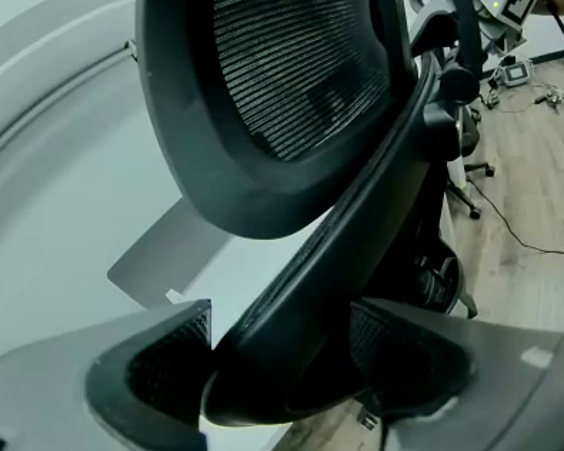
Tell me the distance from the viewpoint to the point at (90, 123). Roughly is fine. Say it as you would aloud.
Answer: Sixty-nine centimetres
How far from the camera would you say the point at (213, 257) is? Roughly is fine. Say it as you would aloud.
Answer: Seventy-seven centimetres
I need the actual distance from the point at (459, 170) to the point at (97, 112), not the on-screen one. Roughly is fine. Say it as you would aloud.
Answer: One hundred sixty centimetres
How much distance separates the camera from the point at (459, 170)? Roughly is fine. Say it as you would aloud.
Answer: Seventy-four centimetres
